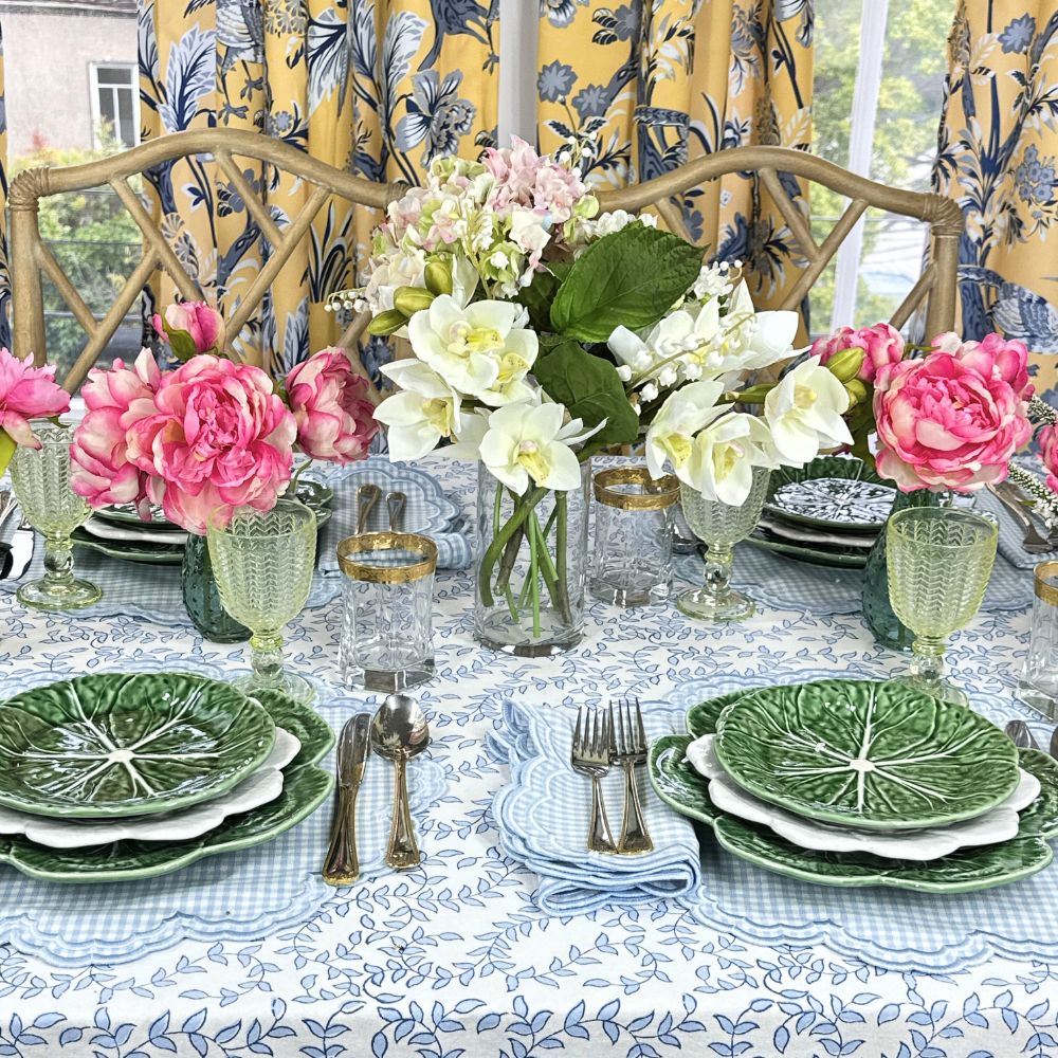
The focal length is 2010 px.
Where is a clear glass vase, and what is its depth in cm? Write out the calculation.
Pixel: (531, 566)
Endpoints: (527, 655), (533, 486)
Size in the image = √((533 - 527)² + (655 - 486)²) = 169 px
True size ≈ 13.2 cm
Distance = focal length · true size / size in the image = 2010 · 13.2 / 169 = 157.0 cm
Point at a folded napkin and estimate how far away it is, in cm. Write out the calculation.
Pixel: (566, 813)
Endpoints: (498, 724), (659, 897)
Size in the image = √((659 - 498)² + (897 - 724)²) = 236 px
True size ≈ 15.2 cm
Distance = focal length · true size / size in the image = 2010 · 15.2 / 236 = 129.5 cm
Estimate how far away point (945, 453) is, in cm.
145.8
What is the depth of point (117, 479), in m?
1.392
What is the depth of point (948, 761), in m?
1.349
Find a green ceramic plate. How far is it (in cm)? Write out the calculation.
Pixel: (865, 753)
Endpoints: (717, 736), (1016, 772)
Size in the image = √((1016 - 717)² + (772 - 736)²) = 301 px
True size ≈ 20.3 cm
Distance = focal length · true size / size in the image = 2010 · 20.3 / 301 = 135.6 cm
